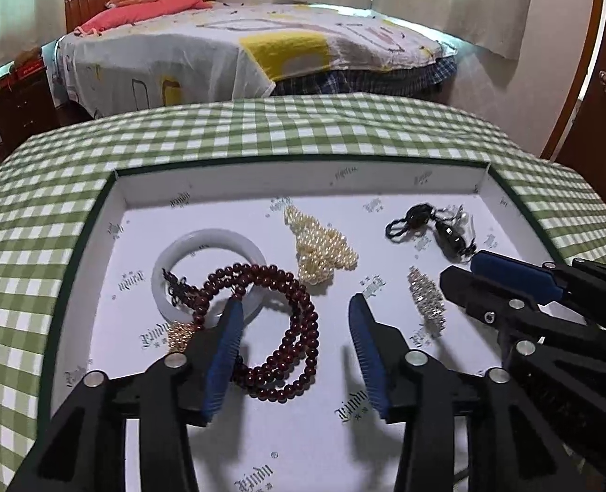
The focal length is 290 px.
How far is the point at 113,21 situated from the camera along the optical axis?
41.01 inches

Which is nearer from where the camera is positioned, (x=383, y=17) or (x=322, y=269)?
(x=322, y=269)

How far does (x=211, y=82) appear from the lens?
0.428 m

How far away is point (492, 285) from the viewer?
0.350ft

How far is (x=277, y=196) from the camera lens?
0.704 ft

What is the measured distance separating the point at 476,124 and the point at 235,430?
1.888 feet

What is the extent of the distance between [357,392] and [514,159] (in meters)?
0.395

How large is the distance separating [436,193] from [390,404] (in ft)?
0.714

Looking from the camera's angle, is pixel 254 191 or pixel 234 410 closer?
pixel 234 410

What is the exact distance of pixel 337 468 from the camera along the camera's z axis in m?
0.103

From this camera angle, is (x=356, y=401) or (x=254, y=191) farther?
(x=254, y=191)

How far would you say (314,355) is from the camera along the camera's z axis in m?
0.136

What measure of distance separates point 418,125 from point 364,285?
0.333m

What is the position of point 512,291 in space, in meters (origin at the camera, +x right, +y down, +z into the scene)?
(0.089, 0.020, 0.098)

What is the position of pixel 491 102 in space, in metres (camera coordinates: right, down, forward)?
(1.065, -0.787, 1.215)

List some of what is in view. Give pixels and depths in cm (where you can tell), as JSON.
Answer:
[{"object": "dark red bead string", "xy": [292, 340]}, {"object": "shallow white box", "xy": [292, 181], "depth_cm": 20.9}, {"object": "pale jade bangle", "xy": [179, 247]}, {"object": "rhinestone clip", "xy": [427, 297], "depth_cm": 16.4}, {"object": "pearl string", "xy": [323, 249]}, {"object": "wooden nightstand", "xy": [21, 106]}]

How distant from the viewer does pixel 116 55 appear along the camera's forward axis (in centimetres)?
58.2

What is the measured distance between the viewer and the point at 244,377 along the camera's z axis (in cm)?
12.2
